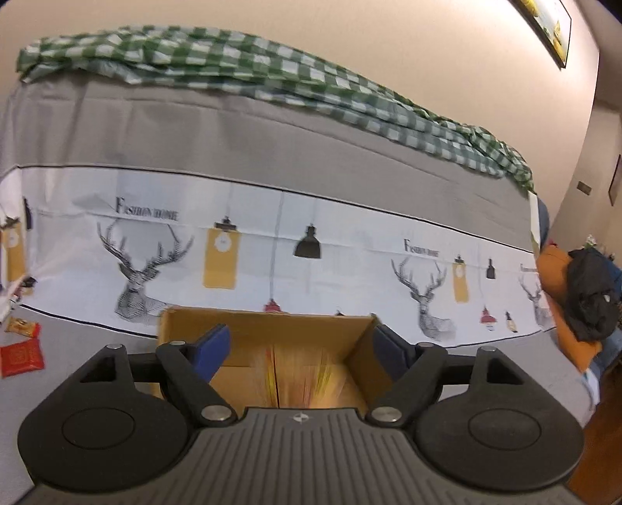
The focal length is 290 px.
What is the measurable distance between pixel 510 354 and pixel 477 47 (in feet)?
3.25

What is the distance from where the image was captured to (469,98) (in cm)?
74.2

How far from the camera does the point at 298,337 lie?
36.4 cm

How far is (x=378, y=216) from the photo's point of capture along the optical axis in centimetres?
62.5

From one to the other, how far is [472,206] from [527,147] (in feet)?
2.04

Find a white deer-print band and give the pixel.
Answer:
(350,248)

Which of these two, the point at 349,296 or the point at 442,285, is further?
the point at 442,285

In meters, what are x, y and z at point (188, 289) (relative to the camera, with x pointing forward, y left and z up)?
(0.491, 0.206, -0.052)

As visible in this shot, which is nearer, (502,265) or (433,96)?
(433,96)

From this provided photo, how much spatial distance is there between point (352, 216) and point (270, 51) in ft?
1.41

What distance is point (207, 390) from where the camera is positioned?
68mm

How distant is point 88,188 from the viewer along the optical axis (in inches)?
15.92

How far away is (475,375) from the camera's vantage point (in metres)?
0.07

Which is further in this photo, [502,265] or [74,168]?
[502,265]

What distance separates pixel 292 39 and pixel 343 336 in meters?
0.67

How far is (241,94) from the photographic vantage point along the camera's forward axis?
17.87 inches

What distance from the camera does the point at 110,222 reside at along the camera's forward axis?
44.1 centimetres

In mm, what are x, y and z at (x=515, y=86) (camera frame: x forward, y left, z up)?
(760, -850, 693)
